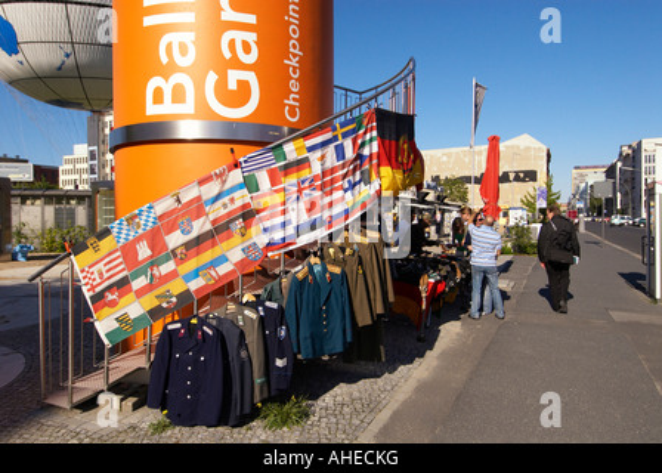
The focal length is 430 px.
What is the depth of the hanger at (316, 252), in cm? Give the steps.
Endpoints: (315, 244), (315, 264)
Real size ≈ 20.1 cm
Size in pixels = 264 - 244 = 20 px
Distance from the camera = focal length × real size / size in pixels = 430 × 20.1 / 20 = 432.1 cm
